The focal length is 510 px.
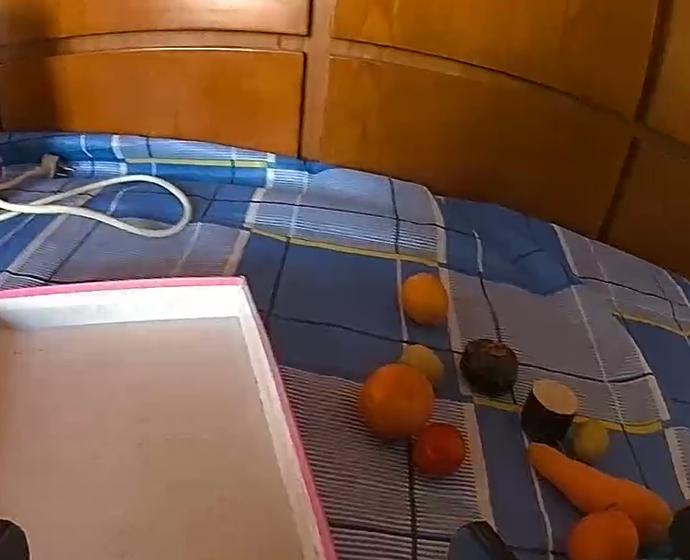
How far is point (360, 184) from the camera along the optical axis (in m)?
0.538

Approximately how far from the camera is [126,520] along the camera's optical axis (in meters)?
0.192

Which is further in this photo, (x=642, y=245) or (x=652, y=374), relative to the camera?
(x=642, y=245)

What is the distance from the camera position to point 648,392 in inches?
13.72

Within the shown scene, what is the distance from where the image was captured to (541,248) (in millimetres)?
487

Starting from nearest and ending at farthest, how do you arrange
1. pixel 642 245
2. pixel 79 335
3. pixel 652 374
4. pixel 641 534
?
pixel 641 534, pixel 79 335, pixel 652 374, pixel 642 245

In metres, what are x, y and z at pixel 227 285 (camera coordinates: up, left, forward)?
(-0.003, 0.074, 0.316)

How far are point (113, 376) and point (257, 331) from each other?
0.088m

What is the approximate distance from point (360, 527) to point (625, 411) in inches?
9.66

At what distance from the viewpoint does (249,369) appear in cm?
29.1

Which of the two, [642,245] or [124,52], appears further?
[642,245]

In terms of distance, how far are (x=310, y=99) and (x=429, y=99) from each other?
12.9 cm

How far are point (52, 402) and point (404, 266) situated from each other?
30.1 cm

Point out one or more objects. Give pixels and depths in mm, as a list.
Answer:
- empty tray (187, 487): 216 mm

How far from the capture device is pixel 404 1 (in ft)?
1.554

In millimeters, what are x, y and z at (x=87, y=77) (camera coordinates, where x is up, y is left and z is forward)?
(245, 275, 496)

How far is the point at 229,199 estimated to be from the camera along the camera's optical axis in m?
0.481

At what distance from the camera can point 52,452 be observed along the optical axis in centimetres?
21.2
